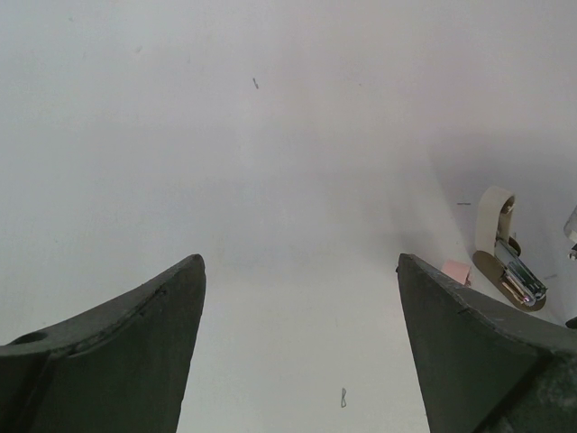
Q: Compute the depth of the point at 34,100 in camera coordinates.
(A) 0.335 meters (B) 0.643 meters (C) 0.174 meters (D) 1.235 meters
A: (A)
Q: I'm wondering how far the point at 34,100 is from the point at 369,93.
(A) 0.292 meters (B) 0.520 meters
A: (A)
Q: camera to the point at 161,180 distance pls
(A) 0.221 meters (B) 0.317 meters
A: (B)
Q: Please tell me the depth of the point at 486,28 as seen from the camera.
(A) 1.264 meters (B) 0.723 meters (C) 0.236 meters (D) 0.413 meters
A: (D)
